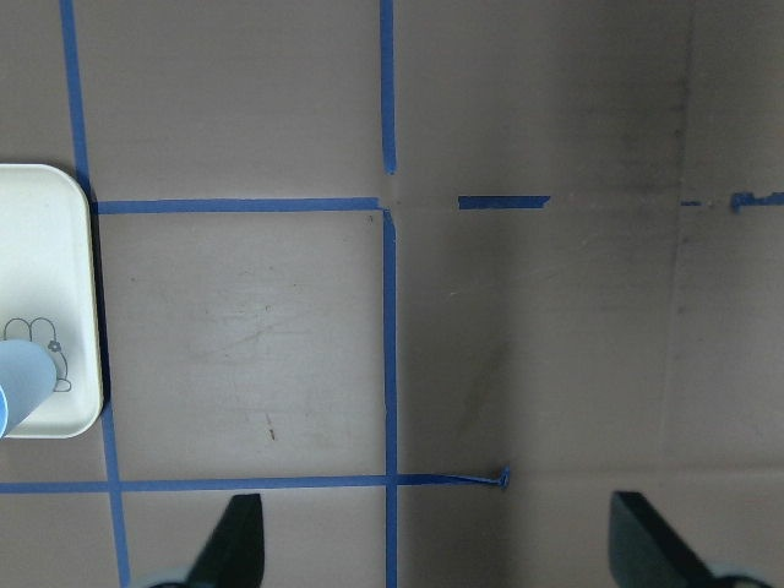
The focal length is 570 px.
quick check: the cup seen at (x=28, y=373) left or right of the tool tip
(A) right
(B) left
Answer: B
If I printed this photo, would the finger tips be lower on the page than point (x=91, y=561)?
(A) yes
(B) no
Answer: B
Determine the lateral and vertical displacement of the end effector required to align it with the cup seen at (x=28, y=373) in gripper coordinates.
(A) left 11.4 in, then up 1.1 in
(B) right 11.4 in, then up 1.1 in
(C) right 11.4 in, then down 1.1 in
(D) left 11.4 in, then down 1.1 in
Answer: D
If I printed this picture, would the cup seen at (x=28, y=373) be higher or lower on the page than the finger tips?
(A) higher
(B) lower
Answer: A
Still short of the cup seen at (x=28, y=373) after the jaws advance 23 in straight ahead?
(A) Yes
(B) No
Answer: B
